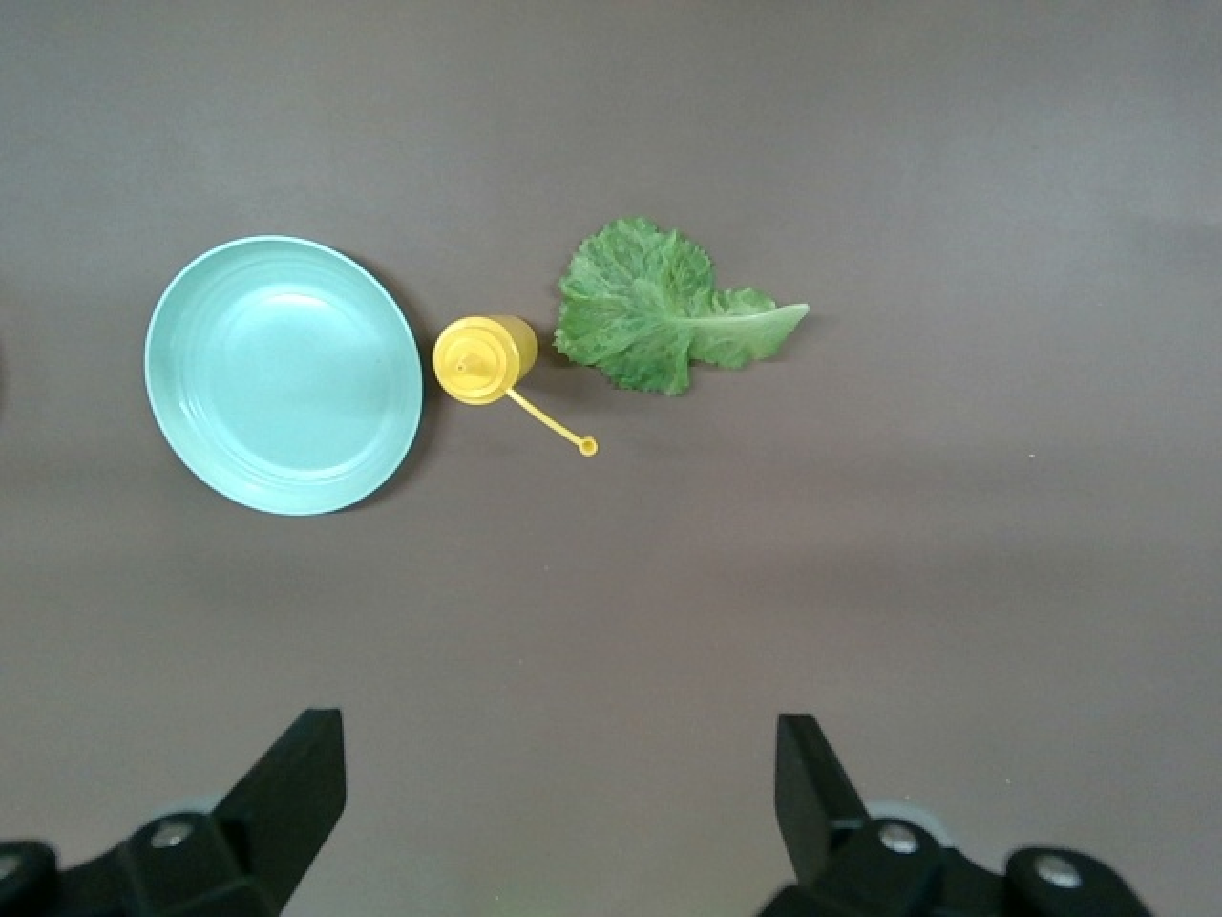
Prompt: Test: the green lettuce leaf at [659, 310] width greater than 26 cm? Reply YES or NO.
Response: NO

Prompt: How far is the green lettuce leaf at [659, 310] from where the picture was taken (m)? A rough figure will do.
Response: approx. 0.52 m

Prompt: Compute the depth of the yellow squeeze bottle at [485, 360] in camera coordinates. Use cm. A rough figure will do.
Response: approx. 39 cm

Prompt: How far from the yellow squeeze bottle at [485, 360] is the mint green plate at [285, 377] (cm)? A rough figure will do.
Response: approx. 23 cm

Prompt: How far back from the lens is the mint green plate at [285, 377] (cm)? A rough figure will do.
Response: approx. 54 cm

